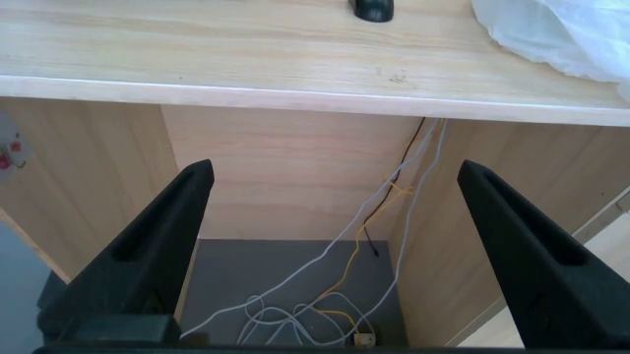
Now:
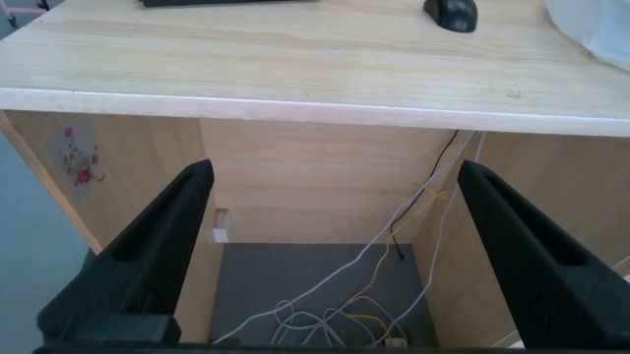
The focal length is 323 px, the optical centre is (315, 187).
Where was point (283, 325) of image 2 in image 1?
[253, 321]
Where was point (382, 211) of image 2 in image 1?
[353, 207]
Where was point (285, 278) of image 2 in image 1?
[257, 274]
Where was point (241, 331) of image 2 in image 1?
[207, 326]
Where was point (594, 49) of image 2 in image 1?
[498, 38]
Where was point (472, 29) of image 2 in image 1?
[388, 20]
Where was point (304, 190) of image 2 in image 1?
[273, 185]
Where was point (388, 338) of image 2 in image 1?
[356, 334]
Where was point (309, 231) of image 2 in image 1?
[282, 227]
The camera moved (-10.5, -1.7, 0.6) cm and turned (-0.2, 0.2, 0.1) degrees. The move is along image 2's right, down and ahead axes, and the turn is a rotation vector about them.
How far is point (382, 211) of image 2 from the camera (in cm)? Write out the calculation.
Same point in image 1: (353, 207)
Lens distortion: small
With the camera's turn undone = (353, 207) rotated by (0.2, -0.2, -0.1) degrees = (352, 206)
Disparity in x = 352 - 382 = -30 px
Pixels from centre = 352 - 315 = 37 px
Depth = (focal length × move right - pixels from centre × move ahead) / disparity = (323 × (-10.5) - 37 × 0.6) / (-30) = (-3391.5 - 22.2) / (-30) = -3413.7 / (-30) = 113.8 cm
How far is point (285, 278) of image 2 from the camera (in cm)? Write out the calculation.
Same point in image 1: (257, 274)
Lens distortion: small
With the camera's turn undone = (257, 274) rotated by (0.2, -0.2, -0.1) degrees = (256, 273)
Disparity in x = 256 - 285 = -29 px
Pixels from centre = 256 - 315 = -59 px
Depth = (focal length × move right - pixels from centre × move ahead) / disparity = (323 × (-10.5) - (-59) × 0.6) / (-29) = (-3391.5 - (-35.4)) / (-29) = -3356.1 / (-29) = 115.7 cm
